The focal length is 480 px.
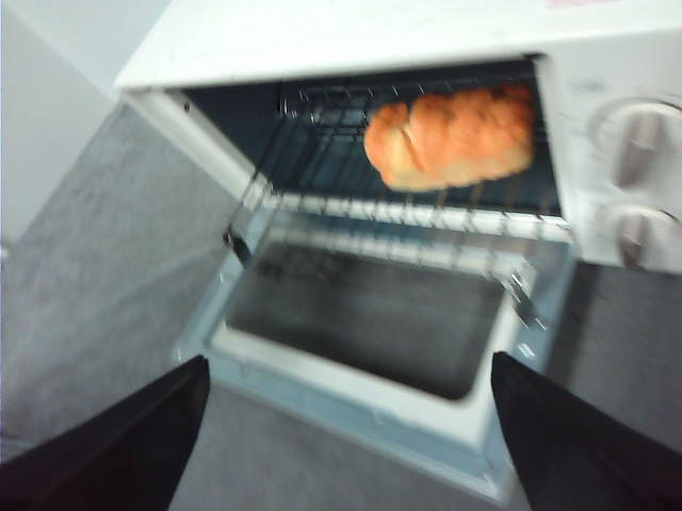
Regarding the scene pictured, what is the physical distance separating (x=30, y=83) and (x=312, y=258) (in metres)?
1.155

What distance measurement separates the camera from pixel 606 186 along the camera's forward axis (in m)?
0.235

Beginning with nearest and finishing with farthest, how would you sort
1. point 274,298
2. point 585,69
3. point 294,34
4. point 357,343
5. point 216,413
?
point 585,69 → point 294,34 → point 357,343 → point 216,413 → point 274,298

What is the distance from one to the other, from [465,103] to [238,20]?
0.486 feet

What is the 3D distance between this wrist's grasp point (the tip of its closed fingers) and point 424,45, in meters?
0.148

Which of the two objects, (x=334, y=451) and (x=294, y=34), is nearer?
(x=294, y=34)

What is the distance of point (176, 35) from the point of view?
0.328 m

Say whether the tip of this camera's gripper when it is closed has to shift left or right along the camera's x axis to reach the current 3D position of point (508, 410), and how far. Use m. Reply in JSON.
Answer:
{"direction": "right", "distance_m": 0.035}

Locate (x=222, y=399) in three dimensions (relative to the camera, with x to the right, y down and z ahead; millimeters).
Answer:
(-111, 127, 421)

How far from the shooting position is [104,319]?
542 mm

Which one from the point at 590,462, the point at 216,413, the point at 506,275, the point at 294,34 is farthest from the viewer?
the point at 216,413

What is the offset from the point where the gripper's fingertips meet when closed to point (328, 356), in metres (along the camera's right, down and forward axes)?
(-0.018, 0.054, 0.269)

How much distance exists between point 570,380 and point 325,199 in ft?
0.754

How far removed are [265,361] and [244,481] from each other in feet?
0.299

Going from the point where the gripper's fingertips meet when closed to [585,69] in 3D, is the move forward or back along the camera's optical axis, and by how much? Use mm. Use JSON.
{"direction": "forward", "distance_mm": 58}

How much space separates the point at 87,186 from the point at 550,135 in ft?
2.263

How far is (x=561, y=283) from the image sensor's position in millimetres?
325

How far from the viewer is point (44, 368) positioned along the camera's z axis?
1.791 ft

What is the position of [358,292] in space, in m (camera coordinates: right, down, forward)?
(0.008, 0.033, 0.410)

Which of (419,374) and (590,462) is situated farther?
(419,374)

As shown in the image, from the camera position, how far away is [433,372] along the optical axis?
34.8 cm

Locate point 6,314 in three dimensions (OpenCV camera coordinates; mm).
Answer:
(-454, 81, 639)

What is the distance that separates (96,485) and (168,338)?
43.3 centimetres

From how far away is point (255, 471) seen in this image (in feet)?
1.221

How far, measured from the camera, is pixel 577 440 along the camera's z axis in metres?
0.083

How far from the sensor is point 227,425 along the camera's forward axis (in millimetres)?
405

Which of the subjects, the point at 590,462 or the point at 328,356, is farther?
the point at 328,356
